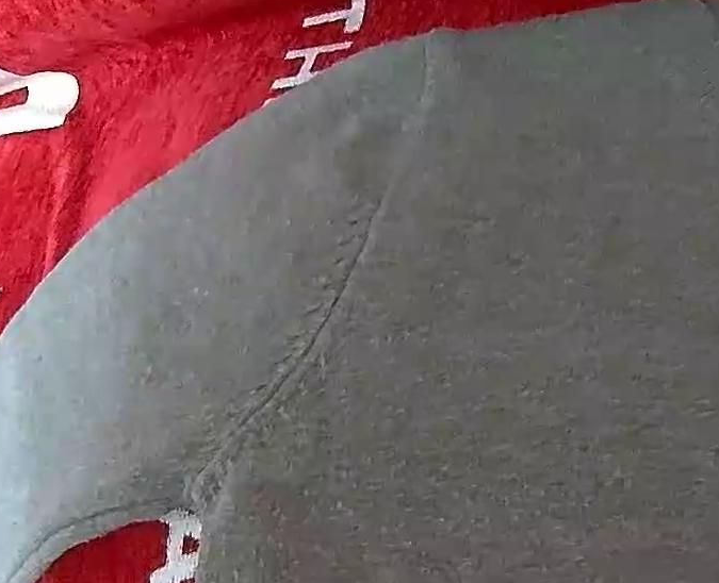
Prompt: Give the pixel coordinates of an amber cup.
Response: I can't find the amber cup in this picture.

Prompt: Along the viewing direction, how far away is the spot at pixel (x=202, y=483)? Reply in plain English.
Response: About 19.0 centimeters from the camera.

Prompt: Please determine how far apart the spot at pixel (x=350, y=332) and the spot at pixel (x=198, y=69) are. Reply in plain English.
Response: They're about 18.4 centimeters apart.

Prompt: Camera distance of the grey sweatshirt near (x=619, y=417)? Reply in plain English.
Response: The camera is 16.1 centimeters from the grey sweatshirt near (x=619, y=417).

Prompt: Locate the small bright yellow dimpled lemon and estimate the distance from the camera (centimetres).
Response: I can't see the small bright yellow dimpled lemon here.

